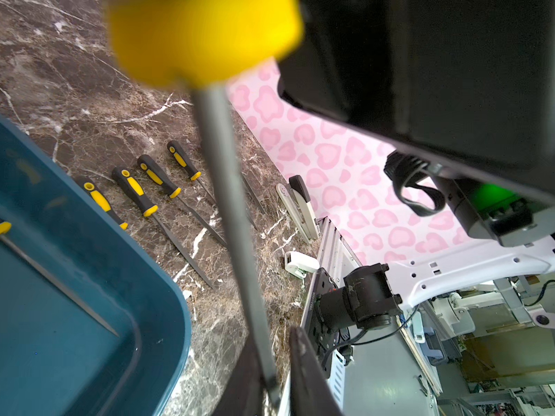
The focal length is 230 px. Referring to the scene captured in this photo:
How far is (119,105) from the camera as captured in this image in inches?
12.64

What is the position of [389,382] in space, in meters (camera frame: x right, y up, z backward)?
(0.254, -0.369, -0.527)

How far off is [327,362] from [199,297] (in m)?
0.249

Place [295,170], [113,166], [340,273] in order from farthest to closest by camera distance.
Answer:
[295,170] > [340,273] > [113,166]

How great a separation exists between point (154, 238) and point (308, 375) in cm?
25.9

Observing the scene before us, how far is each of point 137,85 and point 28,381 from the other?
1.177 feet

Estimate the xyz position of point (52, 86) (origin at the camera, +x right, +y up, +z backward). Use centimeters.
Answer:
(-25.6, 13.0, -26.4)

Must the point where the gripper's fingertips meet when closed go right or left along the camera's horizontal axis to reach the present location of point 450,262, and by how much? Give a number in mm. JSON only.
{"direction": "right", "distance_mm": 243}

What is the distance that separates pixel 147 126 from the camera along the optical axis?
0.341 m

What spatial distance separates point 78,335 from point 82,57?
32.7 cm

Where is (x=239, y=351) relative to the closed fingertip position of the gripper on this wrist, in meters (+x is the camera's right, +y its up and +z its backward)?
(-0.048, -0.116, -0.195)

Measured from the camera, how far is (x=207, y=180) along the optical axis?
38.7cm

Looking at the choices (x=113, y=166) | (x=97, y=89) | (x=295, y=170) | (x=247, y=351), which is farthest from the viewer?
(x=295, y=170)

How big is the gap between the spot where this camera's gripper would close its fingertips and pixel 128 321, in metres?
0.187

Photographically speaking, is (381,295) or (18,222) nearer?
(18,222)

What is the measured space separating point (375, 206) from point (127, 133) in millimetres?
604

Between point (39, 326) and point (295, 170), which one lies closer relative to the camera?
point (39, 326)

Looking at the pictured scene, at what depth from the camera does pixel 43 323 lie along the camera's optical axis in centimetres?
17.5

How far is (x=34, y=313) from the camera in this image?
17.4 centimetres

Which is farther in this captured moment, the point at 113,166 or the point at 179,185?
the point at 179,185

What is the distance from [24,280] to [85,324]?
0.177ft

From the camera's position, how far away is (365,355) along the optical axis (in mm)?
502

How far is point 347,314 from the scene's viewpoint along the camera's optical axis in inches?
15.47

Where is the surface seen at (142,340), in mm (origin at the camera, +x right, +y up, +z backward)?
(-124, -114, -214)

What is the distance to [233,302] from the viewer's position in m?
0.315

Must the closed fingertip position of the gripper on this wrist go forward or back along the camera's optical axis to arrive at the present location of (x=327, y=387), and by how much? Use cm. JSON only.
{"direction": "back", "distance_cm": 3.2}

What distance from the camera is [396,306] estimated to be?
0.344 metres
